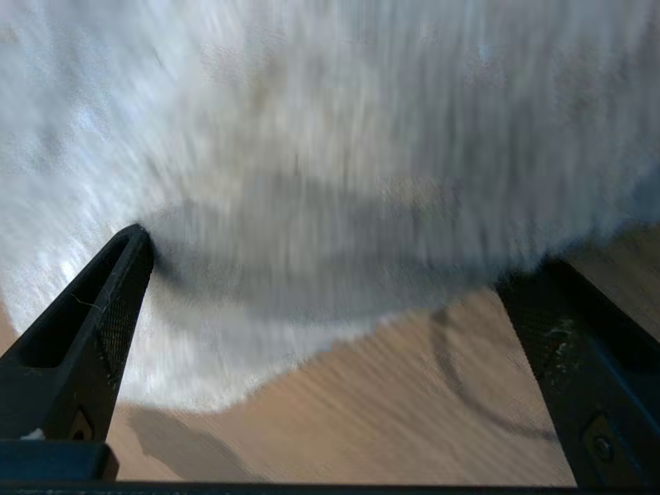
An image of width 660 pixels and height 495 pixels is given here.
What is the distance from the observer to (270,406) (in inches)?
6.32

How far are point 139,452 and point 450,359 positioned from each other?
0.19 m

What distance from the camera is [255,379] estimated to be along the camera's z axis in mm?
153

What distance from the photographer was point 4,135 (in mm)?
133

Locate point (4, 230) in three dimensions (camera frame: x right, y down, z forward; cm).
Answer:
(-12.0, -0.6, 15.2)

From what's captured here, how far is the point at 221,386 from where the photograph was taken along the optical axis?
159 mm

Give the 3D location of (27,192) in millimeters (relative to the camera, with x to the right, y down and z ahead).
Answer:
(-103, -19, 141)

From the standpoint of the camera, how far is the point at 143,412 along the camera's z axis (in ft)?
0.68

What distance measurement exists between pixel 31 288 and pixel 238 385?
89 millimetres

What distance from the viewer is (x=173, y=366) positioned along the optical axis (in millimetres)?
159

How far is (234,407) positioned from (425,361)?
8.4cm

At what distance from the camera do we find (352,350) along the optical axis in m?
0.13

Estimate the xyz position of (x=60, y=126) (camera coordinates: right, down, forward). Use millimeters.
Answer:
(-81, -36, 126)

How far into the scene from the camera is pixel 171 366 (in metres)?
0.16

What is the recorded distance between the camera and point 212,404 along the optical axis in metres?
0.17
